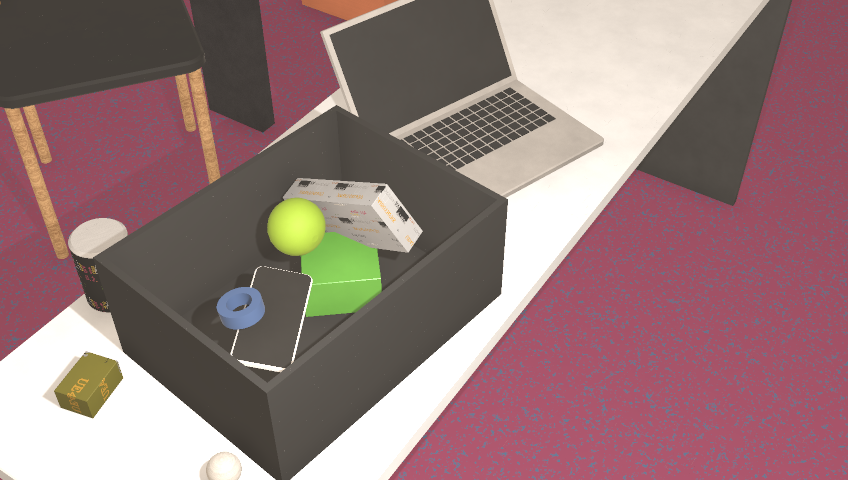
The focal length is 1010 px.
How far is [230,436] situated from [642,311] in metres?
1.281

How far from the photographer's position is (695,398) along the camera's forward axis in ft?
6.783

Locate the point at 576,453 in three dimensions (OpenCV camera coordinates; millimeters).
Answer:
(298, 417, 1971)

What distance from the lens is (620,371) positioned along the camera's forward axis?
2.119 m

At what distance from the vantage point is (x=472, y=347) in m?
1.296

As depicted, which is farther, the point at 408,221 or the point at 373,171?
the point at 373,171

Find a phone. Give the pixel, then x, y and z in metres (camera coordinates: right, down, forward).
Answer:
(276, 321), at (-0.180, 0.099, 1.230)

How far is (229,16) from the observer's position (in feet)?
8.217

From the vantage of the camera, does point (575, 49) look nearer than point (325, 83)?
Yes

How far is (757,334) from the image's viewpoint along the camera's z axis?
2193 millimetres

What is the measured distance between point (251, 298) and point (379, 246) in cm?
19.0

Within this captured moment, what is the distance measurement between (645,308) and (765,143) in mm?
723

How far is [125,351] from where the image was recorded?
128.3 cm

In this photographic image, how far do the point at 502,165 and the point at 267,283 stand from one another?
0.453 metres

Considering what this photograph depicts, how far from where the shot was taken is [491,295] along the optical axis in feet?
4.403

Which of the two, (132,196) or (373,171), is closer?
(373,171)

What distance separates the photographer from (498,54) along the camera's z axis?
1.687 meters

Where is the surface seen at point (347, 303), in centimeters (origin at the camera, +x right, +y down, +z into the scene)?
(-10.0, 8.3, 132.2)
